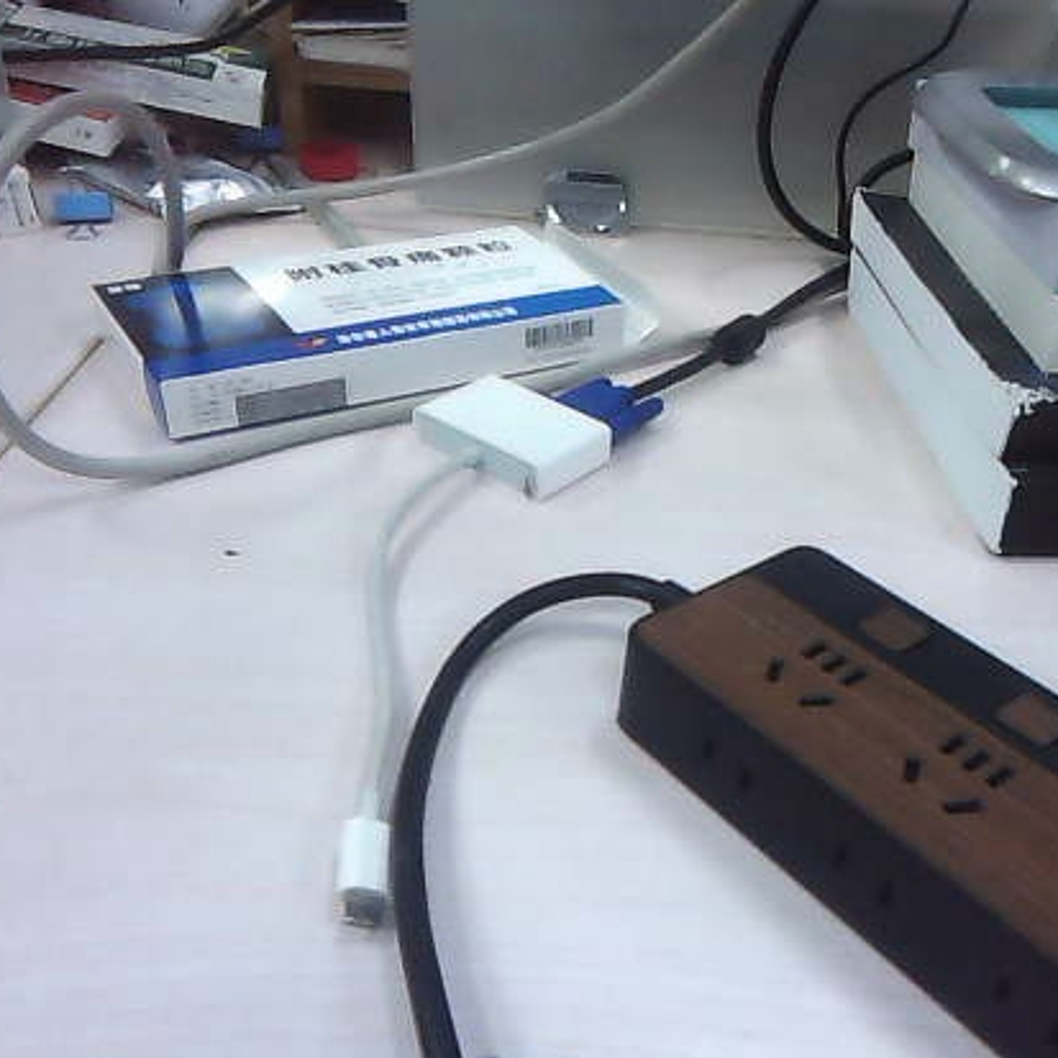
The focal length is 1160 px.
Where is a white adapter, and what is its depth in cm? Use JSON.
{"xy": [516, 431], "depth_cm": 40.5}
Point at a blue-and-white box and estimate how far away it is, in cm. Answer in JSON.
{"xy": [377, 321], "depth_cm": 45.1}
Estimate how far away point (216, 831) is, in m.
0.275
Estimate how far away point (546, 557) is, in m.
0.372
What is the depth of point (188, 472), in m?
0.398
